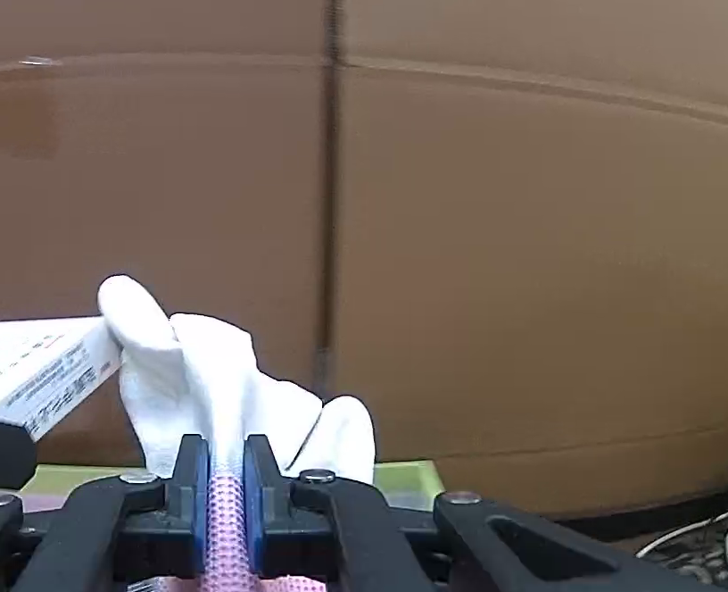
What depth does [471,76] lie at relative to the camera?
0.346 metres

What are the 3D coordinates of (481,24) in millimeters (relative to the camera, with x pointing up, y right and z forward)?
(146, 70, 341)

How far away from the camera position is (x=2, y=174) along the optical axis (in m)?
0.297

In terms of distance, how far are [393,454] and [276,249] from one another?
5.47 inches

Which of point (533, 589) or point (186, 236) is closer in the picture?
point (533, 589)

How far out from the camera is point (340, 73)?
1.081 feet

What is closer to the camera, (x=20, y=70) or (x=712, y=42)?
(x=20, y=70)

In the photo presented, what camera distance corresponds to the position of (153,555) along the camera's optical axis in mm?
88

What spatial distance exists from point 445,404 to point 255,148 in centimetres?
18.0

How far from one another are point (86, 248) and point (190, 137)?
3.05 inches

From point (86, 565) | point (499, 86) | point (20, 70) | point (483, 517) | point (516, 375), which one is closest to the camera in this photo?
point (86, 565)

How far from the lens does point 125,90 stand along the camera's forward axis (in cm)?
30.5

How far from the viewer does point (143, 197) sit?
0.319m

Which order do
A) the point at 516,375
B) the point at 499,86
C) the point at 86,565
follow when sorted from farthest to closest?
the point at 516,375 > the point at 499,86 > the point at 86,565

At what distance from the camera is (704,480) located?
457 millimetres

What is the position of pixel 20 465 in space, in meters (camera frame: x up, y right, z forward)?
(-0.043, -0.084, 0.147)

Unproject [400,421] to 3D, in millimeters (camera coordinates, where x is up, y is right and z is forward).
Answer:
(-72, 22, 380)

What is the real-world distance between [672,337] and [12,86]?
16.66 inches

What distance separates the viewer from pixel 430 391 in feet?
1.247

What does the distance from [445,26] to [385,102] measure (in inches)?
2.17

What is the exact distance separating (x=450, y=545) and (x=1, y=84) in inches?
12.22

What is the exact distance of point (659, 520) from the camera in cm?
45.5

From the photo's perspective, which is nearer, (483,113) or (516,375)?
(483,113)
